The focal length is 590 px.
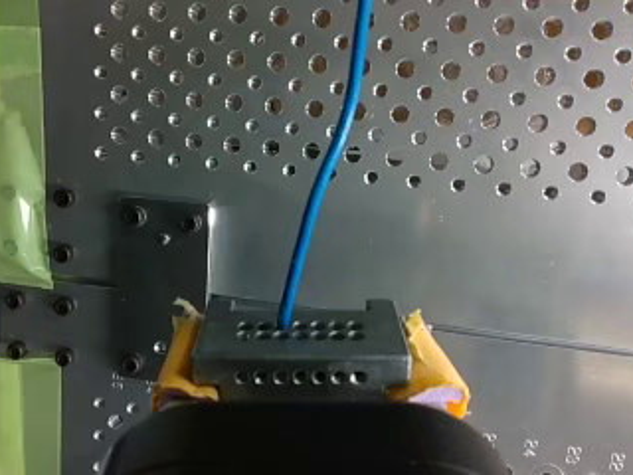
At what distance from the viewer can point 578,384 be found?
0.943ft

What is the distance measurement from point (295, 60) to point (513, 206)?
0.121m

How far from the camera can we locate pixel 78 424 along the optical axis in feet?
1.101

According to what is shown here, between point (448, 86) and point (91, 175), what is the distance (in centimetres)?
18.3

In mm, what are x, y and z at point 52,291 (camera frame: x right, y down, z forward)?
(-146, 30, 324)

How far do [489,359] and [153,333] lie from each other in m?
0.173

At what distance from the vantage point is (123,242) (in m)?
0.308

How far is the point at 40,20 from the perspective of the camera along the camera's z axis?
0.979 ft

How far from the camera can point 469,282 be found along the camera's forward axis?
0.287 metres

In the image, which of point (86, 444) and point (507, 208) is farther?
point (86, 444)

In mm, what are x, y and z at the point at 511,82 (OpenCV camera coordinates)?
(85, -68, 269)

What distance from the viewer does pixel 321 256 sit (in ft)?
0.973

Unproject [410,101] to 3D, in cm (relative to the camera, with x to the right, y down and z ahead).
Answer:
(4.3, -6.2, 27.7)

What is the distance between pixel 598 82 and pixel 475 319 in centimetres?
11.8

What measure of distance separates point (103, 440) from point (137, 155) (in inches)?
6.47

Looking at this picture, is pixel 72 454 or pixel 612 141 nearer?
pixel 612 141

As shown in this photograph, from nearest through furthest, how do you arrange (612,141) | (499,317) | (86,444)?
(612,141) → (499,317) → (86,444)

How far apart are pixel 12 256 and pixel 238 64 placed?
0.162 metres

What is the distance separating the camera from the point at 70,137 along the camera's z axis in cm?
30.6

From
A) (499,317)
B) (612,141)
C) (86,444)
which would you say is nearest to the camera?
(612,141)

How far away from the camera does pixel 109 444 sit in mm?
335

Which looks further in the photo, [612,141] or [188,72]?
[188,72]

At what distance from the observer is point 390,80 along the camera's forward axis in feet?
0.908
